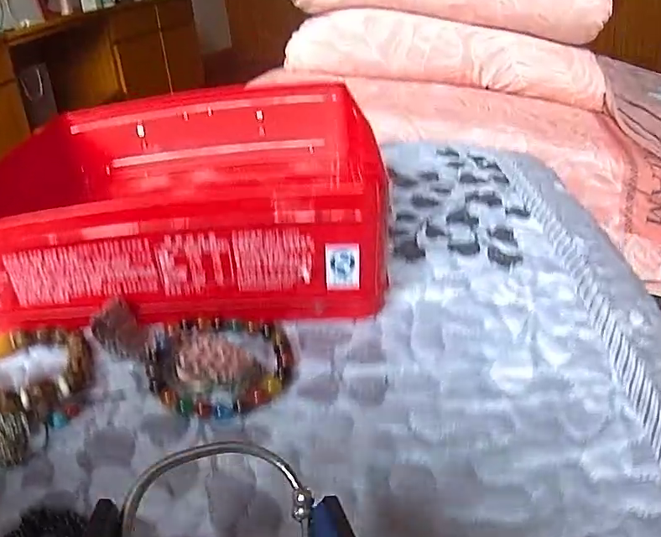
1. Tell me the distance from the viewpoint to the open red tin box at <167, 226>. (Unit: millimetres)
214 millimetres
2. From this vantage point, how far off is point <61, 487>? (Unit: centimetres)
15.9 centimetres
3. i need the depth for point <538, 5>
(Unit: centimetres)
78.7 centimetres
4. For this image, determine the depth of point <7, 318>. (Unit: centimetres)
23.4 centimetres
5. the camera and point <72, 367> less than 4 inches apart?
no
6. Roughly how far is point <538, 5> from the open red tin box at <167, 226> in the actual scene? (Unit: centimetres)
86.6 centimetres
